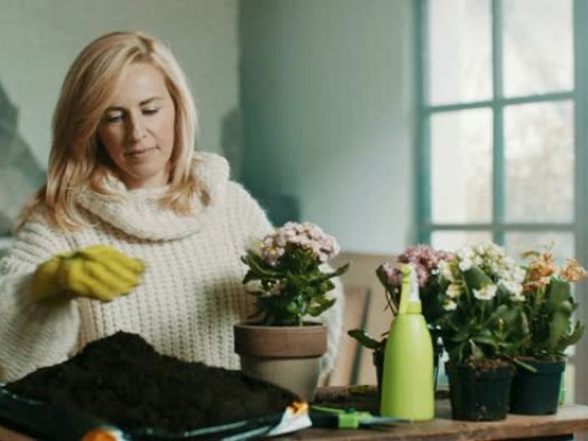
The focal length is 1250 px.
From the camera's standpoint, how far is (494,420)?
209cm

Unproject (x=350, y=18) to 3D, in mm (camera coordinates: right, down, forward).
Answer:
(230, -826, 5113)

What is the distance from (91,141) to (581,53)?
218 centimetres

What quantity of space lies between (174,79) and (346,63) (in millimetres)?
2567

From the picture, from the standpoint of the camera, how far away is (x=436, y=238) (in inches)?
193

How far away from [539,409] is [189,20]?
398 cm

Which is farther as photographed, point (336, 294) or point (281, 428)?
point (336, 294)

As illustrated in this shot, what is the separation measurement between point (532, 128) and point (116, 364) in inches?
111

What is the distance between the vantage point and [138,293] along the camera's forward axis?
2623 mm

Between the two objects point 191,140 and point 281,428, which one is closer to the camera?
point 281,428

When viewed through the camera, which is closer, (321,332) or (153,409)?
(153,409)

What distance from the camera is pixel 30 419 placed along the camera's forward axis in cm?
191

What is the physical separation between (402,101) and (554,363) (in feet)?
9.30

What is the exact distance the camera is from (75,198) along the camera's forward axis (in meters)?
2.61

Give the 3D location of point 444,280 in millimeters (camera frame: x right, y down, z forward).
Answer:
(263, 104, 2189)

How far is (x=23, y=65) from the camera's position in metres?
5.41

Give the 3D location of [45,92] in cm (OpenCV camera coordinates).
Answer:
(-109, -56, 546)

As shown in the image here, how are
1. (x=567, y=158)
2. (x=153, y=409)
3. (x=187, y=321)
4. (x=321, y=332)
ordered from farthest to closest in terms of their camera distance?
(x=567, y=158) → (x=187, y=321) → (x=321, y=332) → (x=153, y=409)

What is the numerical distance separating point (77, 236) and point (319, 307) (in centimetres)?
65

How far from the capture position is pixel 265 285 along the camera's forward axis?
221 centimetres

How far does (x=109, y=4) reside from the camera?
566cm

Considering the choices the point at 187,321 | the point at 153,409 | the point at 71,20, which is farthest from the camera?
the point at 71,20

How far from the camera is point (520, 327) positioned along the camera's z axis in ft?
7.14
